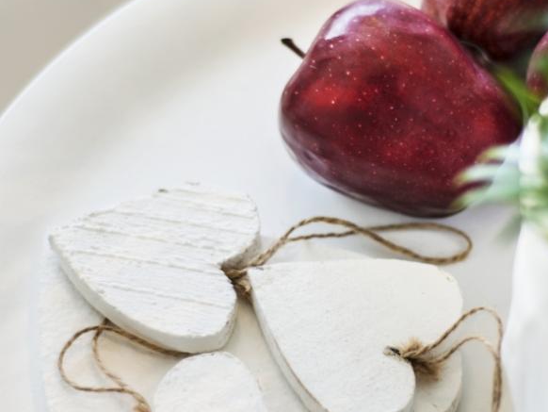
<question>Quick one: depth of the painted white heart ornament at pixel (352, 333)? (in metres)</question>
<answer>0.520</answer>
<question>Quick one: depth of the spot at (252, 271)? (in metres)</question>
<answer>0.533</answer>
<question>Quick one: depth of the red apple at pixel (394, 108)? (in metres)</question>
<answer>0.554</answer>
<question>Quick one: depth of the spot at (212, 363)? (in metres)</question>
<answer>0.513</answer>
<question>Quick one: depth of the spot at (259, 302)? (in metres)</question>
<answer>0.527</answer>
<question>Quick one: depth of the spot at (364, 342)? (in metres)</question>
<answer>0.517</answer>
<question>How much is the distance from the painted white heart ornament at pixel (352, 333) to the spot at (212, 363)? (in metres)</question>
<answer>0.044</answer>
<question>Please determine how far apart the red apple at pixel (394, 108) and the spot at (252, 271) are. (in metres)</question>
<answer>0.072</answer>
